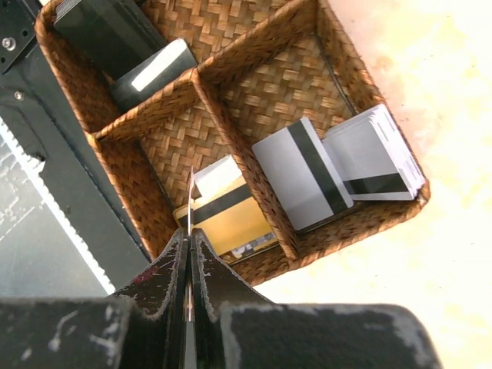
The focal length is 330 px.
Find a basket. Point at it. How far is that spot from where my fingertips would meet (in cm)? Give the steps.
Where the fingertips would meet: at (190, 232), depth ~ 14.9 cm
Basket: at (263, 82), depth ~ 28.9 cm
Forward = object depth - fingertip depth = 28.9 - 14.9 = 14.0 cm
Right of the fingertips ~ 5.9 cm
Down from the fingertips ~ -11.1 cm
Total distance = sqrt(forward**2 + right**2 + down**2) = sqrt(14.0**2 + 5.9**2 + (-11.1)**2) = 18.8 cm
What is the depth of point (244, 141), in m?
0.29
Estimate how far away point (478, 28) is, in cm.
24.1
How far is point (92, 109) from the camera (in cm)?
28.8
